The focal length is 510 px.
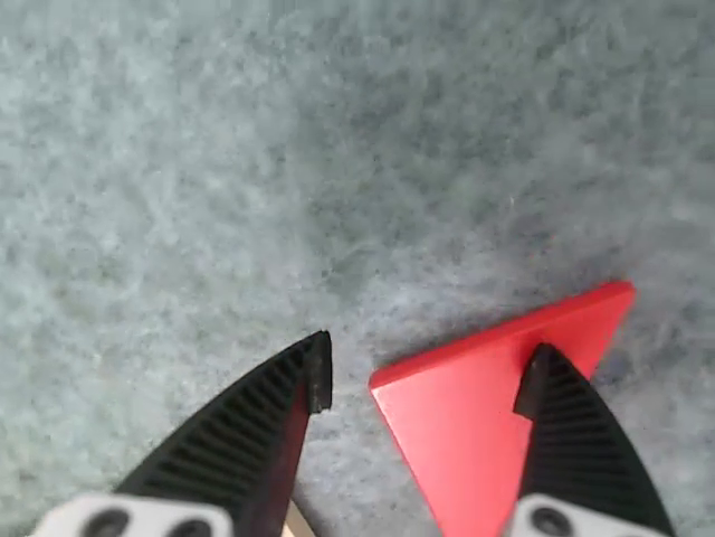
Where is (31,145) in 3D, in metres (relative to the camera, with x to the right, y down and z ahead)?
(-0.090, -0.033, 0.142)

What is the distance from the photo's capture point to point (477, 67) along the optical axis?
0.114 m

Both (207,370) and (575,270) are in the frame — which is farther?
(207,370)

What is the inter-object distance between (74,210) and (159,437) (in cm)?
7.8

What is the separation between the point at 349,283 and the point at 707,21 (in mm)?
98

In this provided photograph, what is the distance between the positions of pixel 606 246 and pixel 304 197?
75mm

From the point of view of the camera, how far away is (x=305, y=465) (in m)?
0.161

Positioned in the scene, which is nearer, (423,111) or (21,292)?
(423,111)

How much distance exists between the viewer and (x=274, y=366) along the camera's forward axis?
0.110 metres

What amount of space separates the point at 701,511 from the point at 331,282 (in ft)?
0.394

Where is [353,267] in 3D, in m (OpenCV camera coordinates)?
(0.000, 0.001, 0.136)

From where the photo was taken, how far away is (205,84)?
12.7 cm

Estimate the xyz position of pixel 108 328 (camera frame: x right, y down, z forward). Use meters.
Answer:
(-0.076, 0.020, 0.158)

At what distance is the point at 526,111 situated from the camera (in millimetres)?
115

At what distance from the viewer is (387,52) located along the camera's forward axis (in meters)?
0.117

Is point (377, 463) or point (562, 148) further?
point (377, 463)

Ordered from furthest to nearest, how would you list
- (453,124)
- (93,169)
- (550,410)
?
(93,169) → (453,124) → (550,410)

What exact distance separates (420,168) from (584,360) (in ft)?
0.210

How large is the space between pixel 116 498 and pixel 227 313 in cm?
7.6

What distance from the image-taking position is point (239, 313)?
14.7 centimetres

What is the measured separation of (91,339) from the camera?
0.161 meters

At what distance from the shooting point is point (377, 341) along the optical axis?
14.1 cm

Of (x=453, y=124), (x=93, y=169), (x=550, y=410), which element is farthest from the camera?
(x=93, y=169)
